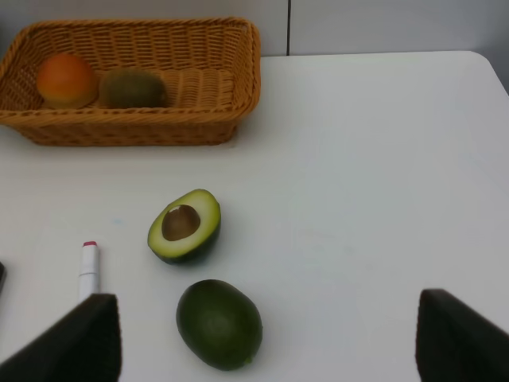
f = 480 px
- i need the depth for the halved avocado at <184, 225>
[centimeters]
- about 43 centimeters
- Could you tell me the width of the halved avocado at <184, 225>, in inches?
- about 3 inches
